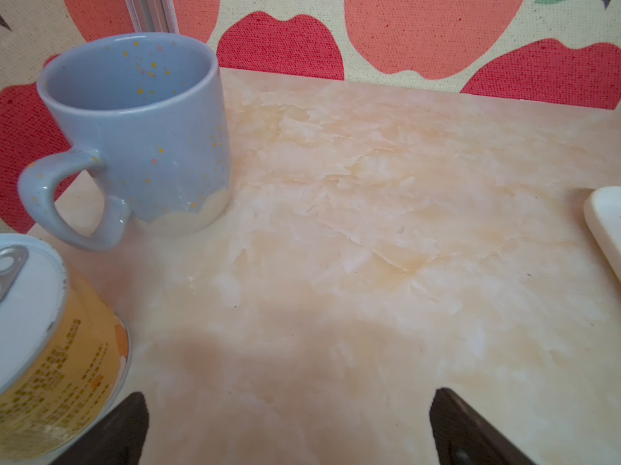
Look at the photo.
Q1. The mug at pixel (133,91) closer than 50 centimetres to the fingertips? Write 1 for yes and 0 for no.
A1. 1

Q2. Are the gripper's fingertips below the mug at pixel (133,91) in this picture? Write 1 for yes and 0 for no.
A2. 1.

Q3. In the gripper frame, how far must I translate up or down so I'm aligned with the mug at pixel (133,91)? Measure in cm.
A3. 9.0 centimetres up.

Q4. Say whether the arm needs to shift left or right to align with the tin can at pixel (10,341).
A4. Left.

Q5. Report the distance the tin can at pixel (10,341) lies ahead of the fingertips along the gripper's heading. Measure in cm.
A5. 1.2 centimetres.

